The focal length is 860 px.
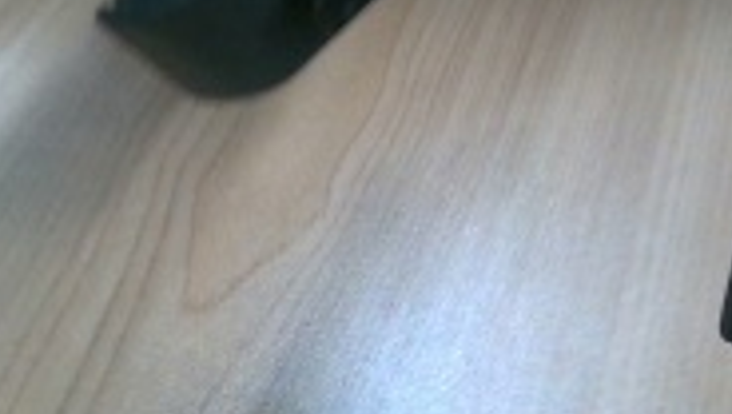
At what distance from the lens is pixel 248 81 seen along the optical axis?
9.7 cm

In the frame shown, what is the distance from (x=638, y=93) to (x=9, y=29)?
0.137 metres

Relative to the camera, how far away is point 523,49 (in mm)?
197

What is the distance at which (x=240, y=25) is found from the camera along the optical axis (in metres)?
0.090

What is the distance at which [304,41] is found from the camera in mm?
97

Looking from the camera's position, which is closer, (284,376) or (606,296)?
(284,376)

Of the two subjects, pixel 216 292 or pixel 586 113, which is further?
pixel 586 113

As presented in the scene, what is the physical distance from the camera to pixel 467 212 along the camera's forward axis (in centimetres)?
17.3

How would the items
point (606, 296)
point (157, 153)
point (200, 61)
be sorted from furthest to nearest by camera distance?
point (606, 296) > point (157, 153) > point (200, 61)

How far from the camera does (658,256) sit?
0.185m

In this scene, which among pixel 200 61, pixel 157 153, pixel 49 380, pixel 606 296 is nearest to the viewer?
pixel 200 61

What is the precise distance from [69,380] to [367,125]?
0.076 meters

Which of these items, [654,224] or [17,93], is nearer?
[17,93]

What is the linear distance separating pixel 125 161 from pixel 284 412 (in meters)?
0.052

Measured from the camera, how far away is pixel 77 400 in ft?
0.431

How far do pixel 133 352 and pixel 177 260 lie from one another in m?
0.018

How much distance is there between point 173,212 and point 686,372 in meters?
0.101

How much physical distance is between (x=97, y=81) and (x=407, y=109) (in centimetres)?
6.3

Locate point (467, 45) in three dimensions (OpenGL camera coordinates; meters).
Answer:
(0.022, 0.035, -0.192)

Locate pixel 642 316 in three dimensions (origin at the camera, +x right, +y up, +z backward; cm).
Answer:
(5.2, -2.1, -17.7)

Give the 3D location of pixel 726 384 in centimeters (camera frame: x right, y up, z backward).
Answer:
(6.6, -3.3, -17.6)

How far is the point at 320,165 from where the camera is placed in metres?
0.165

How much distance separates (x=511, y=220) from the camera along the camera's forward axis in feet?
0.577
